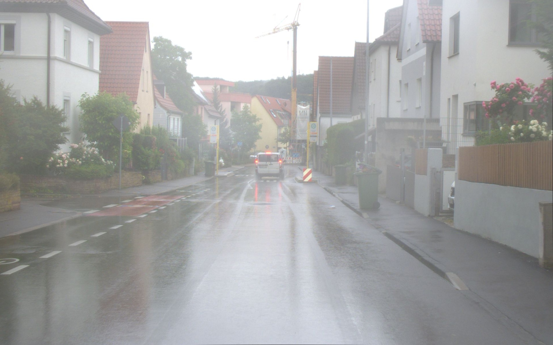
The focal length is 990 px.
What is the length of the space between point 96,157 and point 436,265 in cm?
2585

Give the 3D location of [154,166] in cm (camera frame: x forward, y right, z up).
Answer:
(5100, -621, 16)

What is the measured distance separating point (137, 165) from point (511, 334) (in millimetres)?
39101

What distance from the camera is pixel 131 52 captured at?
198 feet

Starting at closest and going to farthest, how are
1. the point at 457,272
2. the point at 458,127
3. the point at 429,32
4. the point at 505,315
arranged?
the point at 505,315 → the point at 457,272 → the point at 458,127 → the point at 429,32

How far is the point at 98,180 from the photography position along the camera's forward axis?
1428 inches

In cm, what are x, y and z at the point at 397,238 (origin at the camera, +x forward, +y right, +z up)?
(1876, 232, -131)

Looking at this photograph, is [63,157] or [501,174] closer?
[501,174]

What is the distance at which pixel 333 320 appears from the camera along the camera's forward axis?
9257 millimetres

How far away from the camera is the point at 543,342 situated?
827cm

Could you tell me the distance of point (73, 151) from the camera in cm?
4043

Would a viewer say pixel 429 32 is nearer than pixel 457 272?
No

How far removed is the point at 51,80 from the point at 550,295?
101 feet

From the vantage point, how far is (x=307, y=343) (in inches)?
326

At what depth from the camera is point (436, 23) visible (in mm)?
40064

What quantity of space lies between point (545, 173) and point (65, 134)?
25690 millimetres

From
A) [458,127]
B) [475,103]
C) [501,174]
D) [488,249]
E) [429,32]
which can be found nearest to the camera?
[488,249]

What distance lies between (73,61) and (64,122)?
3.80 metres

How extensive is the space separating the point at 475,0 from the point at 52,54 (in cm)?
1703

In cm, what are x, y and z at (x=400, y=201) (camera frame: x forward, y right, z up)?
(3156, 404, -103)

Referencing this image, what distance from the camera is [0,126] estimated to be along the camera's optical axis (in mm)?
22124

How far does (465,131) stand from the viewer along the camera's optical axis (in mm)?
32465

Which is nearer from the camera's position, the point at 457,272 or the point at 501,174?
the point at 457,272
